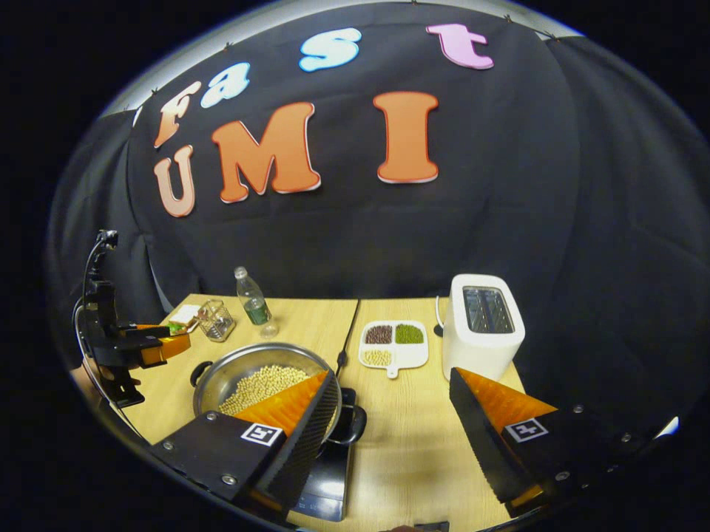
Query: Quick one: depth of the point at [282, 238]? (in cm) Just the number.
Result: 59.3
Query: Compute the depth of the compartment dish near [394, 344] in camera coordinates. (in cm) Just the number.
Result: 43.7
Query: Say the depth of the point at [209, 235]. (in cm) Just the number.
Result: 62.8
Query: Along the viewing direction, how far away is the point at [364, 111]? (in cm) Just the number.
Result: 38.0
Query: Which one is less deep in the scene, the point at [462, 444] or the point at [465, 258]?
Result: point at [462, 444]
